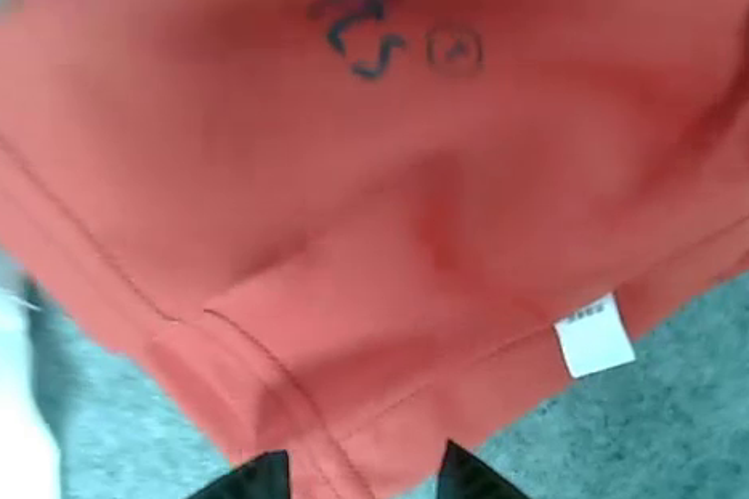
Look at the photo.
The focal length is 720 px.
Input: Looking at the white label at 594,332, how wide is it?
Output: 1.6 centimetres
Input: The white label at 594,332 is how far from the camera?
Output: 17.7 centimetres
